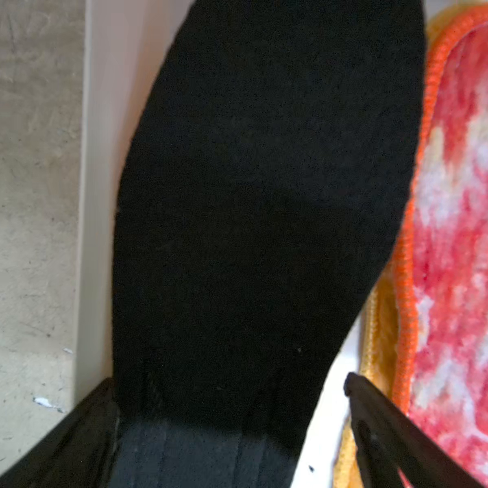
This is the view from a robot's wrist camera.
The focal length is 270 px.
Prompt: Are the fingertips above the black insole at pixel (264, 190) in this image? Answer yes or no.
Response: No.

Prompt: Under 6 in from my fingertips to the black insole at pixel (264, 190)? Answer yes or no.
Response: Yes.

